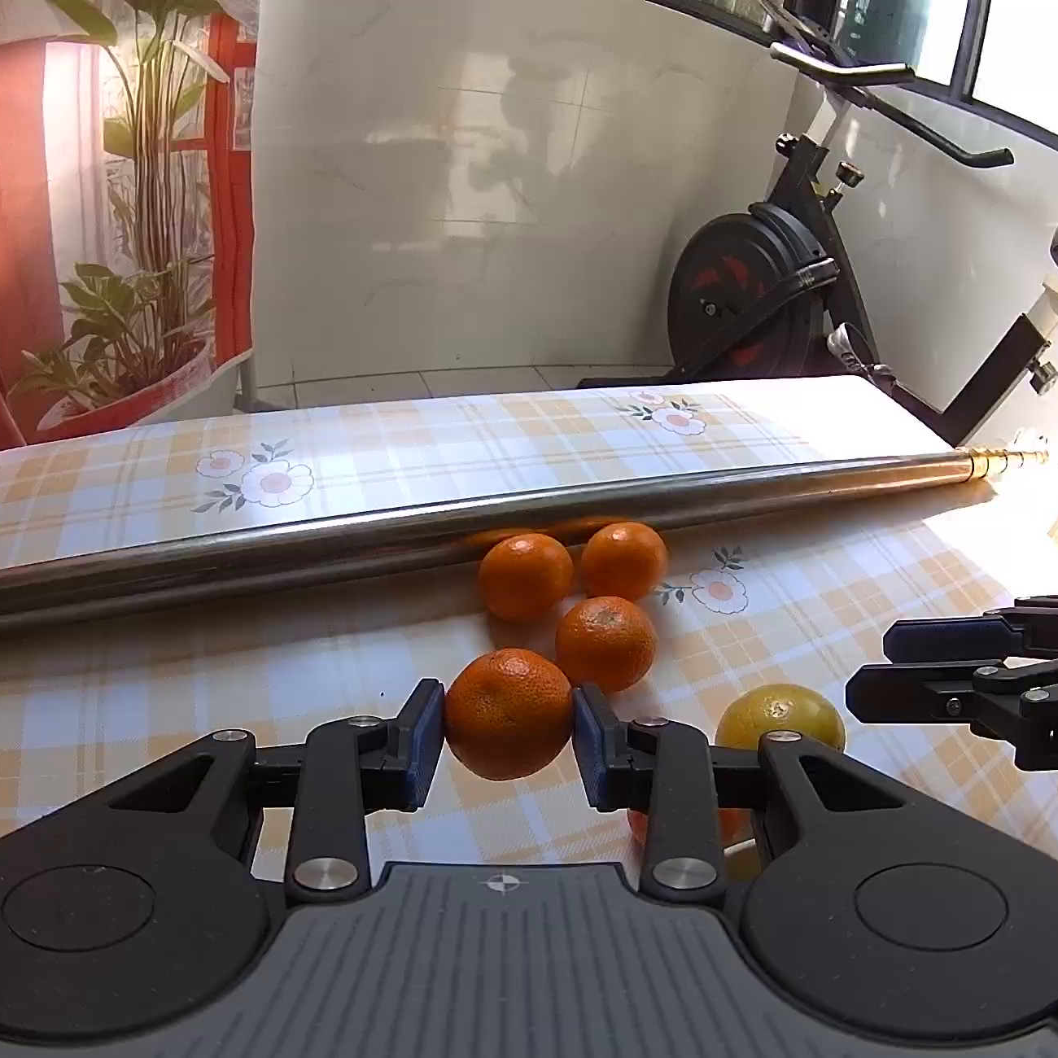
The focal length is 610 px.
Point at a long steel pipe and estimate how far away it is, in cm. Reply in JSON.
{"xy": [115, 582], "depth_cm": 20.9}
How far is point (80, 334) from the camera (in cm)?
65.6
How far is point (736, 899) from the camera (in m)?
0.058
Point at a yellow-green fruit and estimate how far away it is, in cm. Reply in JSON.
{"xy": [776, 706], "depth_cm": 18.7}
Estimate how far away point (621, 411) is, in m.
0.412
